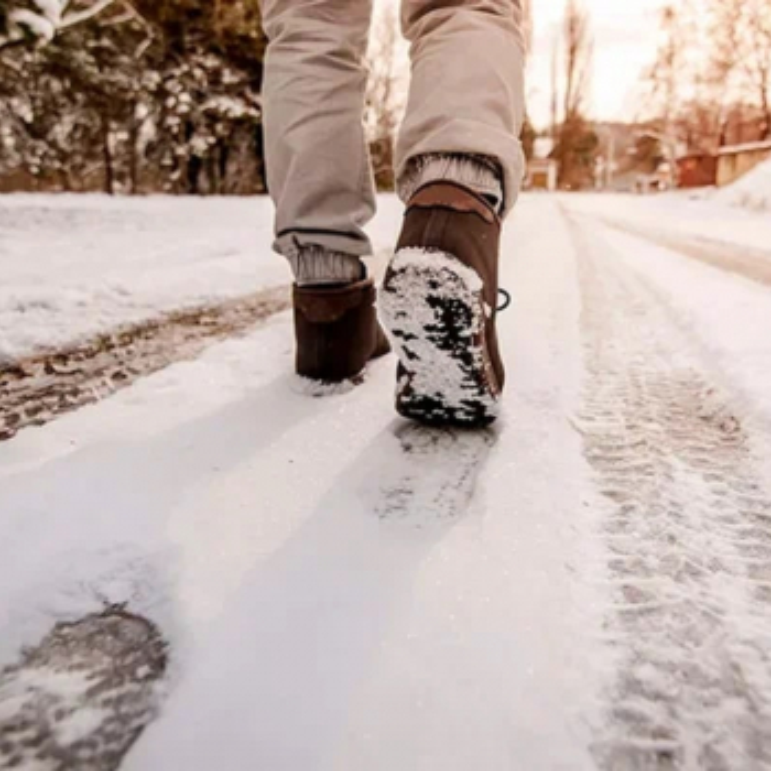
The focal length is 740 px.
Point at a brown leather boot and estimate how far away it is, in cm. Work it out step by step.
Pixel: (446, 307)
Endpoints: (443, 183), (448, 424)
Size in the image = √((448 - 443)² + (424 - 183)²) = 241 px
True size ≈ 24.9 cm
Depth = focal length × true size / size in the image = 740 × 24.9 / 241 = 76.5 cm
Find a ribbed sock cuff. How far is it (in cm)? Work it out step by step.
Pixel: (454, 172)
Endpoints: (404, 170), (503, 179)
Size in the image = √((503 - 404)² + (179 - 170)²) = 99 px
True size ≈ 11.0 cm
Depth = focal length × true size / size in the image = 740 × 11.0 / 99 = 82.2 cm
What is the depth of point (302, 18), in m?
0.879
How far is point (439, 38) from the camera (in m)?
0.835
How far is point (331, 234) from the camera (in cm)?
88.5
